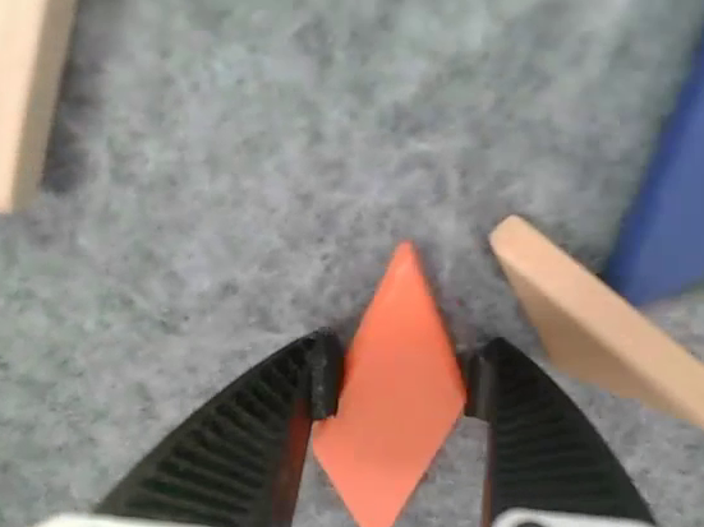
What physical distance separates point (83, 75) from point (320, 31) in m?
0.040

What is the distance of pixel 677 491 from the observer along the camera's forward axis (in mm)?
134

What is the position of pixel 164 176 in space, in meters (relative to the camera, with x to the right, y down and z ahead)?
(-0.033, -0.015, 0.105)

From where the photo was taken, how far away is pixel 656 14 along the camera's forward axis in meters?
0.087

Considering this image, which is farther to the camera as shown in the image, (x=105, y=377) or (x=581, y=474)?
(x=105, y=377)

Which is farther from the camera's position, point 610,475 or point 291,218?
point 291,218

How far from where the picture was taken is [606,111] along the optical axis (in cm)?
9.4

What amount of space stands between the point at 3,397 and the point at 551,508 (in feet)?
0.379

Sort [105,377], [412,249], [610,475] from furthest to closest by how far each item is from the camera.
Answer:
1. [105,377]
2. [412,249]
3. [610,475]

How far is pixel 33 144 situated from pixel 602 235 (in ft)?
0.328

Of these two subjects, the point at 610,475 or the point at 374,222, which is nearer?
the point at 610,475

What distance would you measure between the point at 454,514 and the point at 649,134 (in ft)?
0.323

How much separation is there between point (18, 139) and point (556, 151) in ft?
0.287

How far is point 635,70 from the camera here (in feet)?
0.298

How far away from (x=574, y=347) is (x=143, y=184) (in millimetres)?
83

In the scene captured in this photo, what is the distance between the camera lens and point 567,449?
0.089 meters

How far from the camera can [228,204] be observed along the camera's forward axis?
106 millimetres

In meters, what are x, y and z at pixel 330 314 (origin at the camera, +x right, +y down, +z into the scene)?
(-0.004, 0.010, 0.116)

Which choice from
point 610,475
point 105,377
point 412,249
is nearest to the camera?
point 610,475

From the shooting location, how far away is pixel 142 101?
9.9 cm

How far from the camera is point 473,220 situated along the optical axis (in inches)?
4.12

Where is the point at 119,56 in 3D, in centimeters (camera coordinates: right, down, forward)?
(-3.7, -3.3, 9.5)

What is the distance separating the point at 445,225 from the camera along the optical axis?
10.5cm
